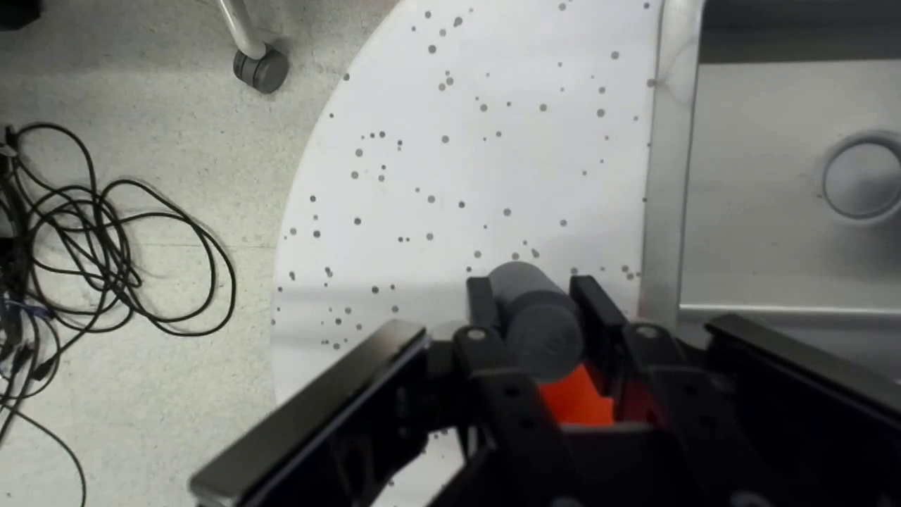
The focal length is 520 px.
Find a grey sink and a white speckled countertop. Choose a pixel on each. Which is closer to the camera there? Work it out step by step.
Grey sink: at (760, 233), depth ~ 26.6 cm
White speckled countertop: at (451, 173), depth ~ 21.5 cm
Comparison: 21.5 < 26.6
Answer: white speckled countertop
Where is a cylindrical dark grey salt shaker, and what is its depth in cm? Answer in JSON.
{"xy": [545, 342], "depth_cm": 15.0}
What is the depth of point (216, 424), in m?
0.87
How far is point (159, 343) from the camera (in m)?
0.85
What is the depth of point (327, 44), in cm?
74.7
